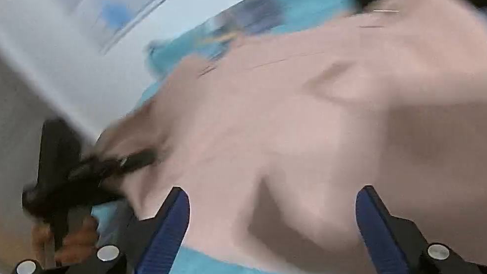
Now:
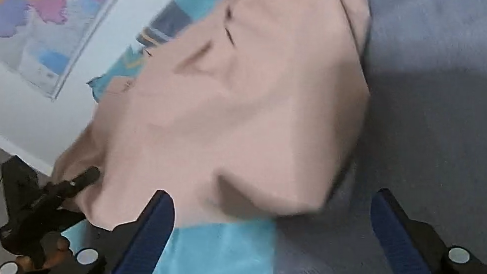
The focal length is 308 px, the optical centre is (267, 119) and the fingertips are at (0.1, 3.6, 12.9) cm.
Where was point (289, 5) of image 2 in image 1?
[456, 56]
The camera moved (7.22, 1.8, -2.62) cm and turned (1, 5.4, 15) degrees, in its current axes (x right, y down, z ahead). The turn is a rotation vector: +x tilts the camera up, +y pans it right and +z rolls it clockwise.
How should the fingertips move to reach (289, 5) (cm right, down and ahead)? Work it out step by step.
Match in image 1: (456, 56)
Lens distortion: too large to triangulate
Depth ≈ 19.4 cm
Right of the camera ≈ 1.4 cm
Down from the camera ≈ -7.6 cm
From the fingertips = (right, down, depth) - fingertips = (1.4, -7.6, 19.4) - (0.1, 3.6, 12.9) = (1.3, -11.2, 6.5) cm
Would closing now pinch that exact spot? no
